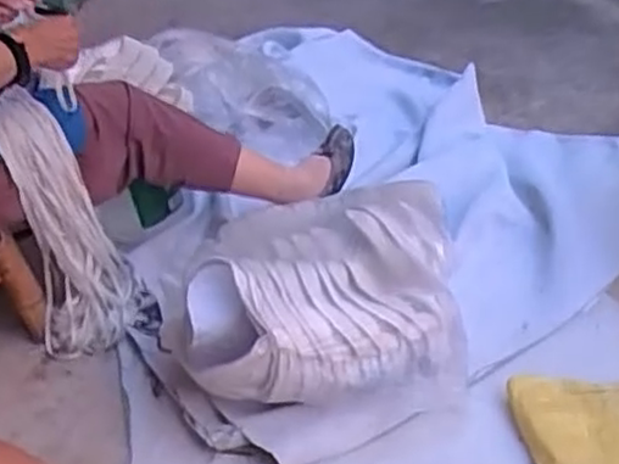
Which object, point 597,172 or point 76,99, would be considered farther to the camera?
point 597,172

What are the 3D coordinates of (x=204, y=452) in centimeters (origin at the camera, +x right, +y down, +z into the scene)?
(-14.4, 30.1, 114.0)

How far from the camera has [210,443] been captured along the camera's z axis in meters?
1.135

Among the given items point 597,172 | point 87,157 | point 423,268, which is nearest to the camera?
point 423,268

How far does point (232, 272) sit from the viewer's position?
1.077 m

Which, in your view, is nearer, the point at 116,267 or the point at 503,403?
the point at 503,403

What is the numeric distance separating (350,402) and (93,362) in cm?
49.5

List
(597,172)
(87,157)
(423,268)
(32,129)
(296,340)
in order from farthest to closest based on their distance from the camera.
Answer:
(597,172) > (87,157) > (32,129) > (423,268) > (296,340)

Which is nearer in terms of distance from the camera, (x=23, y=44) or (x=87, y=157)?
(x=23, y=44)

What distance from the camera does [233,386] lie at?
1105 mm

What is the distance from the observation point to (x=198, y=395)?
1.194m

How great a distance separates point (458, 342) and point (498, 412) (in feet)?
0.341

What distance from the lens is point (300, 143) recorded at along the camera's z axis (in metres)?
1.808

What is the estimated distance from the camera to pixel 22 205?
1311mm

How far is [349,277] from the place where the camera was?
1.122 m

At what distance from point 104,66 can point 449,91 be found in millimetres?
813

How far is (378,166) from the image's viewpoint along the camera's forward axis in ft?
6.004

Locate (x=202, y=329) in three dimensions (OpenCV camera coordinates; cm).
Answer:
(-13.9, 12.8, 109.7)

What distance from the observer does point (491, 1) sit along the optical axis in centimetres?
264.5

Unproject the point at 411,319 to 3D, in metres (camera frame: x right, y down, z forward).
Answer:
(0.136, 0.117, 1.111)

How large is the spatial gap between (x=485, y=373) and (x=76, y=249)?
68.6 cm

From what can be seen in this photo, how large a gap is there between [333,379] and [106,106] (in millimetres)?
635

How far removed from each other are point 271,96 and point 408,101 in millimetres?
373
